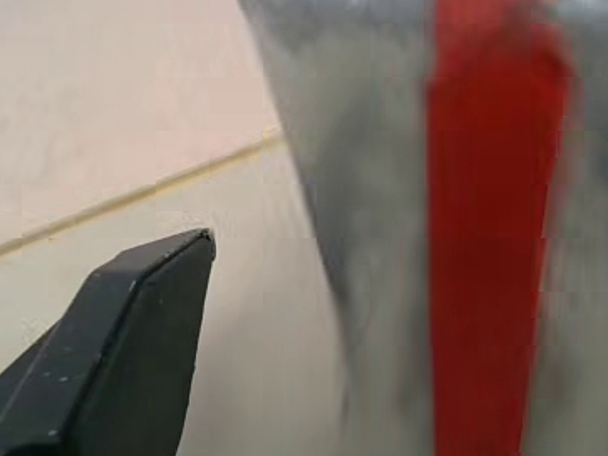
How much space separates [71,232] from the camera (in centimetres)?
18.5

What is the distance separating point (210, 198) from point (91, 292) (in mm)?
111

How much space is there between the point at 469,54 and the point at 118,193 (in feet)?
0.538

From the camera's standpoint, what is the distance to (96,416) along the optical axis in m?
0.064

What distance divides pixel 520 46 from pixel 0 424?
5.4 centimetres

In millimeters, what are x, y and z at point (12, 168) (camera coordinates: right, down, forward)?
(-88, -18, 210)

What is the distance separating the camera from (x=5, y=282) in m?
0.175

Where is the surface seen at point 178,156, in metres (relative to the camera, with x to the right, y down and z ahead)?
(-0.037, -0.021, 0.202)

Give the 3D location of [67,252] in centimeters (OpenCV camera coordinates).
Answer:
(-6.1, 0.6, 18.0)

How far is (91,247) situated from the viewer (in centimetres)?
18.0

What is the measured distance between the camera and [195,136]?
20.8 cm

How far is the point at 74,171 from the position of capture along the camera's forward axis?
0.670ft

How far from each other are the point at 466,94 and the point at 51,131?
0.204 metres

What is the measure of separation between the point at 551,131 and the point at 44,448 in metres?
0.050

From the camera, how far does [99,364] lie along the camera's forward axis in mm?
66

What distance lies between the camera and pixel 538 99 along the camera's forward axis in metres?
0.041

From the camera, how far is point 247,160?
19.5 centimetres
